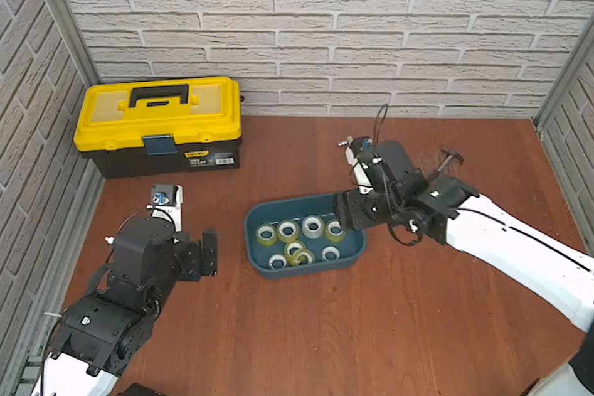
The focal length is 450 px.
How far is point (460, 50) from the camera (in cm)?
110.8
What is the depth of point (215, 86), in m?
1.062
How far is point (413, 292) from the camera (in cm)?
92.9
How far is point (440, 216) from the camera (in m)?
0.560
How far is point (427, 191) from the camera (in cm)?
59.7
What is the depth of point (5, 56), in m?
0.840
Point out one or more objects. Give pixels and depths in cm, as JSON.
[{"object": "yellow black toolbox", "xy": [131, 127], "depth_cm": 98.8}]
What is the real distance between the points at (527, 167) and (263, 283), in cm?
71.6
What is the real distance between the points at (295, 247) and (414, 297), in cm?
26.3
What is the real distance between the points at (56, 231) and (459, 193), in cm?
88.6
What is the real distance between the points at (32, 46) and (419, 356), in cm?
97.5
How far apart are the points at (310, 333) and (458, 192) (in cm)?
45.3
